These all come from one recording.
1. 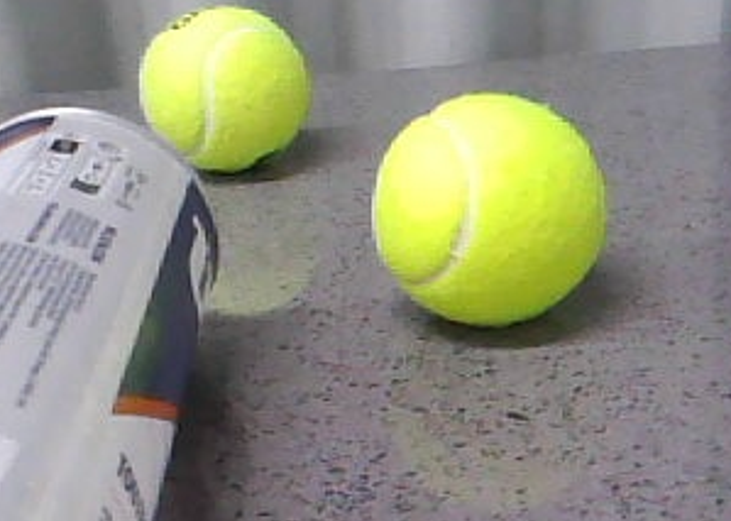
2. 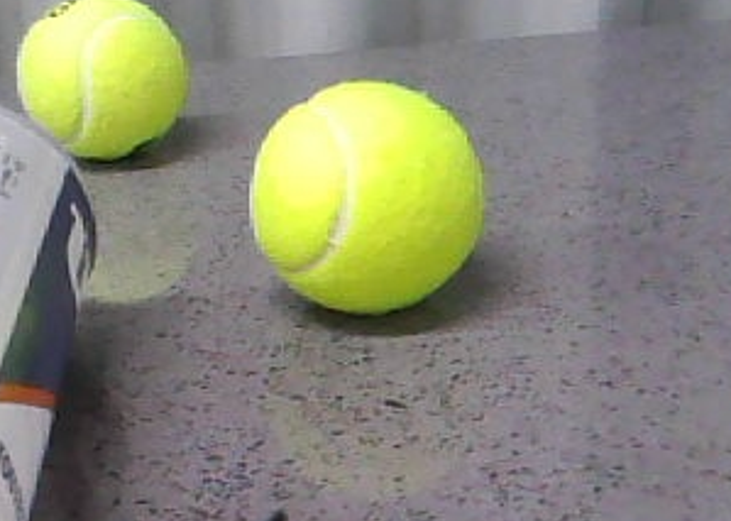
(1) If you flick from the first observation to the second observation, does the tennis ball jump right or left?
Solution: left
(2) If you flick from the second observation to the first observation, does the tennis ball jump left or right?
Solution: right
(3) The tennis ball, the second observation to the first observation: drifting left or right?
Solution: right
